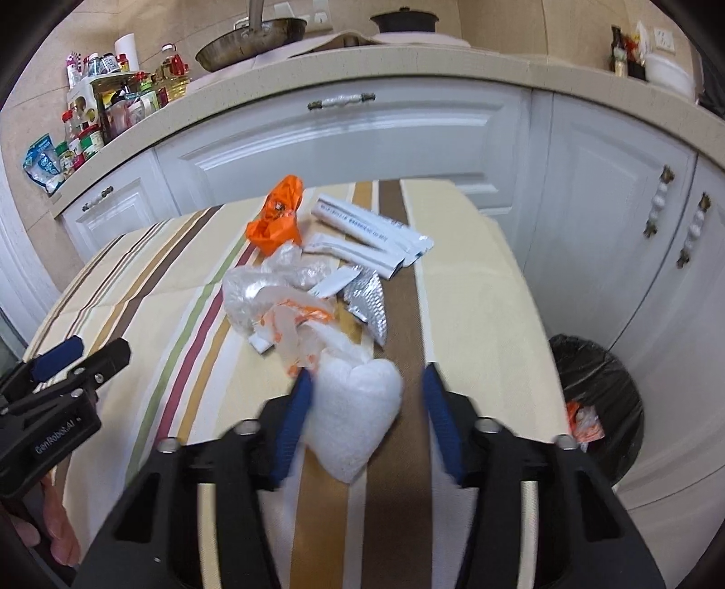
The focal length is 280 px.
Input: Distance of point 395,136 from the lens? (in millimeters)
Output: approximately 467 mm
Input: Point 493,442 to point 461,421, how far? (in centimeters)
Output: approximately 1.5 cm
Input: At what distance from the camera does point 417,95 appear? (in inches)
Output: approximately 16.1 in
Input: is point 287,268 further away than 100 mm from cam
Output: yes
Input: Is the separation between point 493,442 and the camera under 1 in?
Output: no
